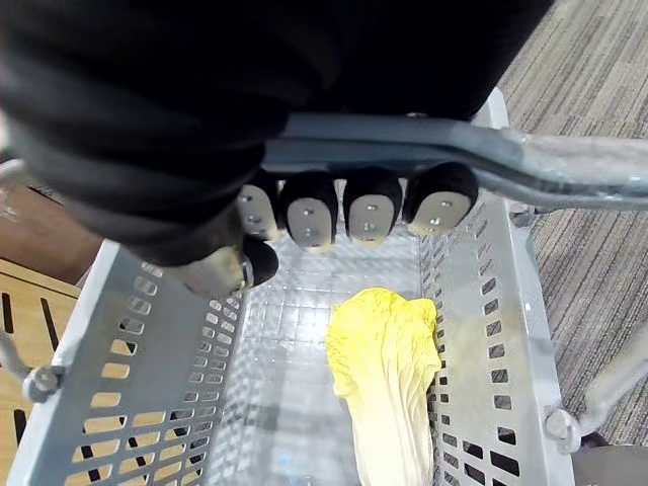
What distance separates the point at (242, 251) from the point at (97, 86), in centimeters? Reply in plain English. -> About 6 centimetres apart.
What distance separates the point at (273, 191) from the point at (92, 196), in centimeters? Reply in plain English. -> About 4 centimetres apart.
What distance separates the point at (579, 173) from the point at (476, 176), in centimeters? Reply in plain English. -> About 2 centimetres apart.
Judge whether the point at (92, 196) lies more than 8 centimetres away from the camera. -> no
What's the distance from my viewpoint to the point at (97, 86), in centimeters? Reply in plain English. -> I'd say 4 centimetres.
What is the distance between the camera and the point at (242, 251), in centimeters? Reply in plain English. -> I'd say 9 centimetres.
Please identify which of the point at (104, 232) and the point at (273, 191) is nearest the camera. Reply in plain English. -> The point at (104, 232) is nearer the lens.
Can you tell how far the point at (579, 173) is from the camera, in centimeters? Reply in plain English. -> About 7 centimetres from the camera.
